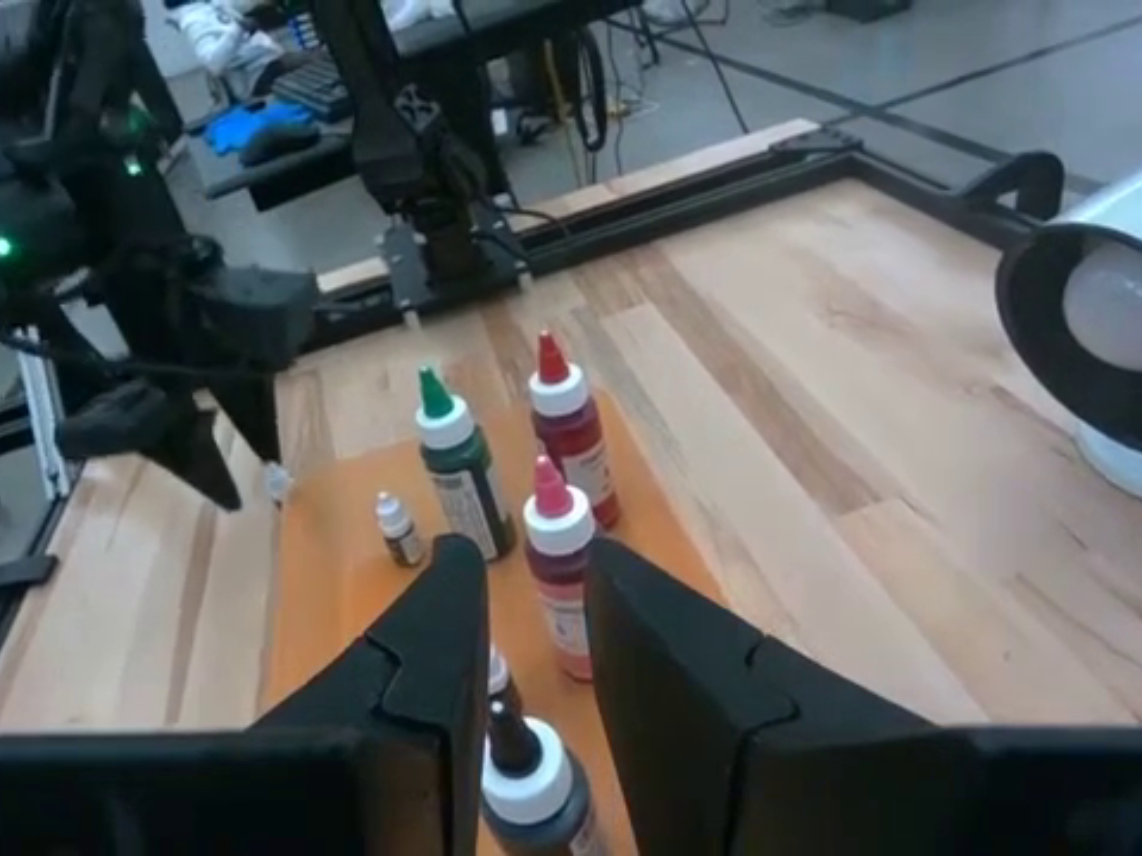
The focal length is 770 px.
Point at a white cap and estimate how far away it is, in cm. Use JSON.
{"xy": [557, 536], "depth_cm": 30.5}
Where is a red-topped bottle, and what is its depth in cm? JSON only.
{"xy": [567, 419], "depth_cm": 38.4}
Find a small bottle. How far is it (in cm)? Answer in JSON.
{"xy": [536, 788], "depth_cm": 22.3}
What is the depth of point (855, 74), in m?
3.408
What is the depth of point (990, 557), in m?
0.348
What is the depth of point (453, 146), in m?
0.630
